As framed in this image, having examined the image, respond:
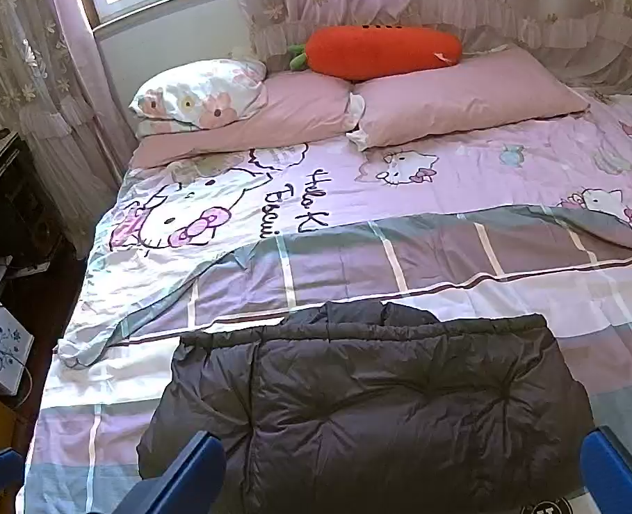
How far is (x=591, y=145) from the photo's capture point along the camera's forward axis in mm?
1008

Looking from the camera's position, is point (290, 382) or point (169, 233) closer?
point (290, 382)

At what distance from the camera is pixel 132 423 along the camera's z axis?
67.6cm

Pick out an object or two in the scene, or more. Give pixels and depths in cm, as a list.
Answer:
- orange carrot cushion (384, 53): 119.6 cm

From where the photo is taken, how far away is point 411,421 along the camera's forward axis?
476mm

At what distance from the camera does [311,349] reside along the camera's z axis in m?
0.552

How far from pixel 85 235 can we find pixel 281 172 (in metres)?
1.124

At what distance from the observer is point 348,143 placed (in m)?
1.147

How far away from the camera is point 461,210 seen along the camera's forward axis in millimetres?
884

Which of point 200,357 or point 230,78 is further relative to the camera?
point 230,78

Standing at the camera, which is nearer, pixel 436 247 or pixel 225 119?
pixel 436 247

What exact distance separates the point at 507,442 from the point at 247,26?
141.6cm

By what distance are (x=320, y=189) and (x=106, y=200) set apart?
1079 mm

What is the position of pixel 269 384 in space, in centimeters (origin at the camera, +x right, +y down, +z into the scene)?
(-6.5, 16.4, 53.6)

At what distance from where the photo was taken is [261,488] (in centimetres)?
46.0

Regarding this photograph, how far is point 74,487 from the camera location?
1.997ft

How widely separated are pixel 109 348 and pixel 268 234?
42.5 centimetres

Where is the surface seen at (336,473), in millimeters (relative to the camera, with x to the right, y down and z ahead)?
(16, 252, 452)
